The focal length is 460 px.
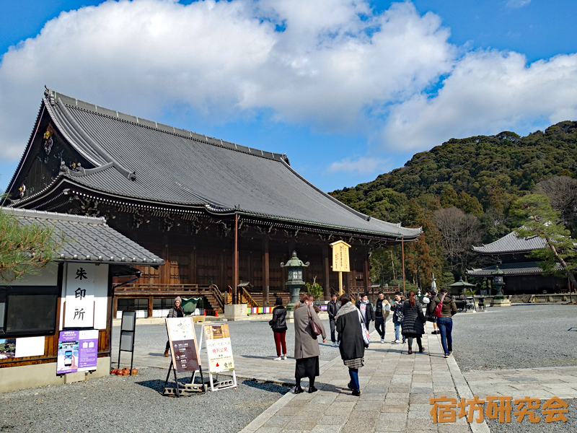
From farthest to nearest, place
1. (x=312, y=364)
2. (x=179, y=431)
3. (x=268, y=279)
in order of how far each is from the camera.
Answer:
(x=268, y=279) → (x=312, y=364) → (x=179, y=431)

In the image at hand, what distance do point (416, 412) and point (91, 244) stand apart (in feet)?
21.0

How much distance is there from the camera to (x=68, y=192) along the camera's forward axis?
19.6m

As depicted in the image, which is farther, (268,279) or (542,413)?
(268,279)

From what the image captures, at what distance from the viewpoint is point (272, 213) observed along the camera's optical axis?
2655 cm

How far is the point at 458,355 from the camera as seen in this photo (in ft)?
34.1

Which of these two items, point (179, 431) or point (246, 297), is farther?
point (246, 297)

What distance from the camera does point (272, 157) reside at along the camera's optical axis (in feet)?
136

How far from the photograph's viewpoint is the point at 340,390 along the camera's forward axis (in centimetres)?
695

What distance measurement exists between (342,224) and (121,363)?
22269mm

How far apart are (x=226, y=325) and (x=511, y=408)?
14.6 ft

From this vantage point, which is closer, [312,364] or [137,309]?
[312,364]

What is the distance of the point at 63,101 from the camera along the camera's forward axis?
28250 mm

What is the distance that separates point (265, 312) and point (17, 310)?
1833cm

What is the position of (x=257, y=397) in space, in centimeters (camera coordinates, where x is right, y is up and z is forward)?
(-47, -272, 696)

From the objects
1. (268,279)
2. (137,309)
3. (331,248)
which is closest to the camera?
(137,309)

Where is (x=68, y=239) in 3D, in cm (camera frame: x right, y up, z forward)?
(-402, -42, 844)

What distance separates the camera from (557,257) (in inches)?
1468

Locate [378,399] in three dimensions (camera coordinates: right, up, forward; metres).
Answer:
(1.23, -2.51, 6.34)

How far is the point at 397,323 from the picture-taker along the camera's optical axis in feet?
44.0

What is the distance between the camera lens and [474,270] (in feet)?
158

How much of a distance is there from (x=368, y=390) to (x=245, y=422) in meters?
2.15

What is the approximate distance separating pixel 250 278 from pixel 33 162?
15401 millimetres
